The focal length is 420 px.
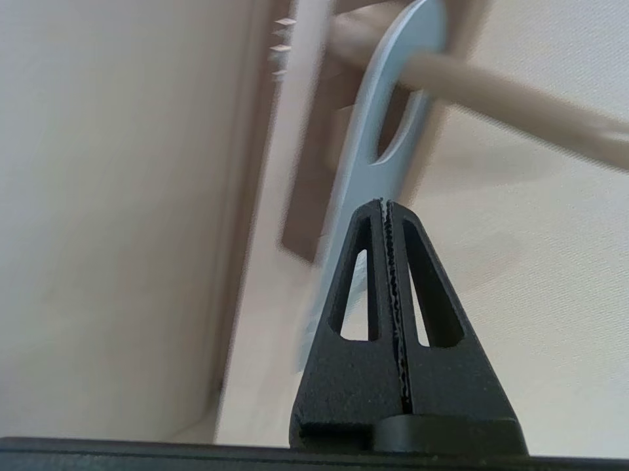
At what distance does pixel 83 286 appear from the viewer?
0.704 m

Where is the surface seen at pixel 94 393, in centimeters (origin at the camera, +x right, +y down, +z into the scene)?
(-42.4, 30.5, 83.4)

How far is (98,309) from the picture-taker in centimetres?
74.6

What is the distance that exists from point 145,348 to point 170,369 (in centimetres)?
11.3

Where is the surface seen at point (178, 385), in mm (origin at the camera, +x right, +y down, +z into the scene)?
(-318, 352, 1006)

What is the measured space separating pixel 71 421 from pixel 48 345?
0.217 meters

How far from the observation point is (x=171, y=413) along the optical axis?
1038 millimetres

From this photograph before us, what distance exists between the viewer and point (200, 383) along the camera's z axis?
1.057 metres

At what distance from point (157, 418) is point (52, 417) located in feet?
0.865

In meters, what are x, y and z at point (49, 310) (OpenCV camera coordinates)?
(-0.414, 0.117, 0.682)

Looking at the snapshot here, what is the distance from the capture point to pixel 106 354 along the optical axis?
0.808 metres

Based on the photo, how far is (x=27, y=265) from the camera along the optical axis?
62.6cm

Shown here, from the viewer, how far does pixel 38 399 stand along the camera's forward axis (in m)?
0.752

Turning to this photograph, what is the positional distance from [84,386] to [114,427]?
174mm

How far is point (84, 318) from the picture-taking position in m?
0.735

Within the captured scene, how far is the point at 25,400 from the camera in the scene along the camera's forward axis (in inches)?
28.84
